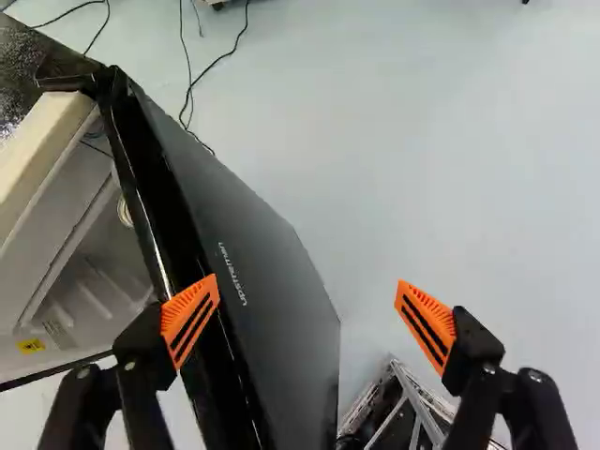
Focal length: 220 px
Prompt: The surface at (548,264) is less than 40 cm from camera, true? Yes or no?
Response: no

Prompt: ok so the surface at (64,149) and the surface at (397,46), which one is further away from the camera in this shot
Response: the surface at (397,46)

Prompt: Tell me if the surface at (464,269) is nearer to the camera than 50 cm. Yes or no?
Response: no

